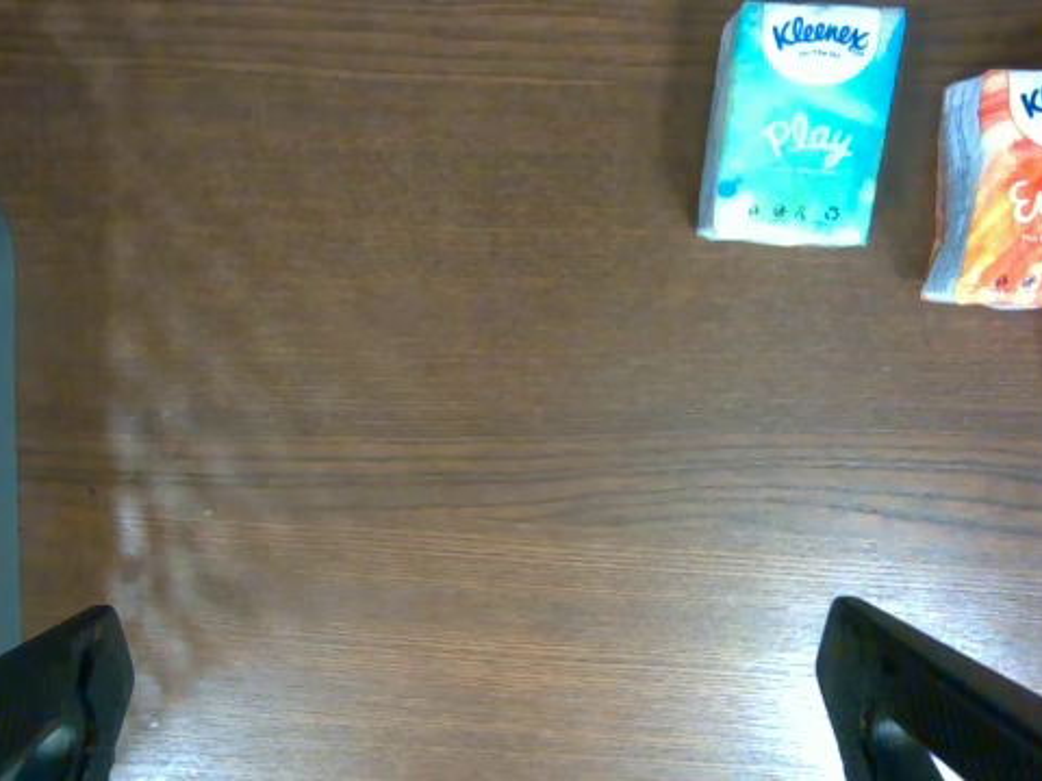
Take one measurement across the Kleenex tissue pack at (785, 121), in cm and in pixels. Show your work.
Actual size ~ 5.5 cm
Edges: (712, 111), (884, 135)
Size in pixels = sqrt((884 - 712)**2 + (135 - 111)**2) = 174 px
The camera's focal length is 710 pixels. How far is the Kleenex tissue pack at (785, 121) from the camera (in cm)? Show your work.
Distance from the camera = focal length * actual size / size in pixels = 710 * 5.5 / 174 = 22.4 cm
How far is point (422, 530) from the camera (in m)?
0.296
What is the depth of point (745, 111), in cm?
23.1
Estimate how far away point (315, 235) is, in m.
0.277
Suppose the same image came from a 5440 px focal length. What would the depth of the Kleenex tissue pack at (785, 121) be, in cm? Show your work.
Distance from the camera = focal length * actual size / size in pixels = 5440 * 5.5 / 174 = 172.0 cm
